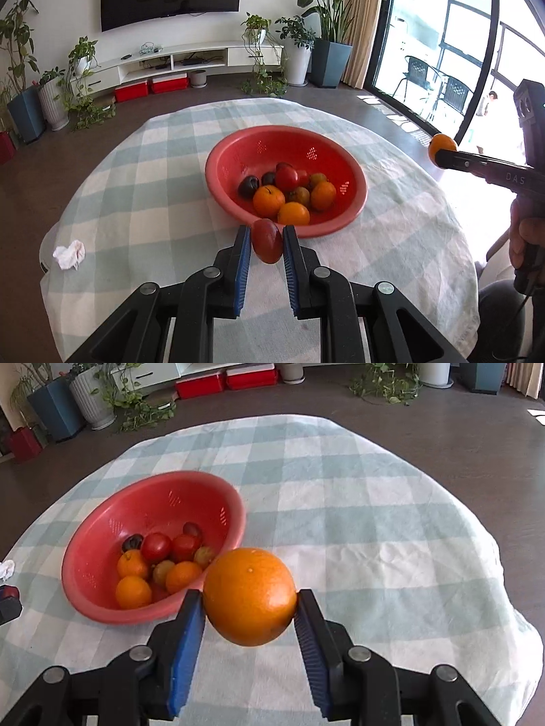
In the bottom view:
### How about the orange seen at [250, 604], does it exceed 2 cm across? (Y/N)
Y

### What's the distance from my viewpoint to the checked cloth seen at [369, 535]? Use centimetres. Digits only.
28.9

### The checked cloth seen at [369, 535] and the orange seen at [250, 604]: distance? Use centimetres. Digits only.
22.2

